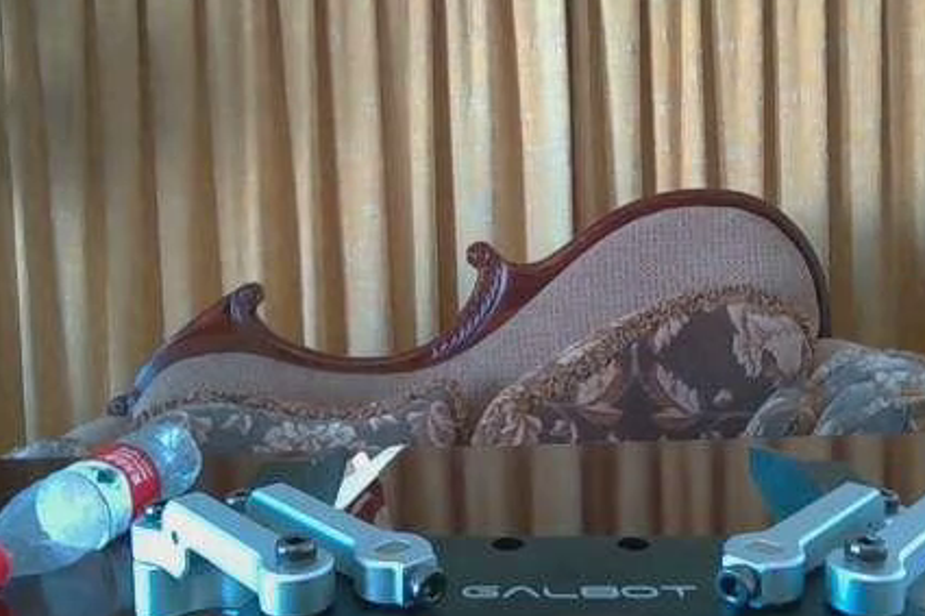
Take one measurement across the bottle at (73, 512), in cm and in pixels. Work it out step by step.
Real size ≈ 6.1 cm
Edge pixels: (53, 473), (93, 550)
Size in pixels = √((93 − 53)² + (550 − 473)²) = 87 px
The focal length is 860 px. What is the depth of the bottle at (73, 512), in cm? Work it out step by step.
Depth = focal length × real size ÷ size in pixels = 860 × 6.1 ÷ 87 = 60.3 cm
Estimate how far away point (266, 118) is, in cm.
253.0
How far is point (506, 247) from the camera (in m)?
2.526
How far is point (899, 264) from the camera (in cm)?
255.8
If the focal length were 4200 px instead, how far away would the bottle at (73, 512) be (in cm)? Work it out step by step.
Depth = focal length × real size ÷ size in pixels = 4200 × 6.1 ÷ 87 = 294.5 cm
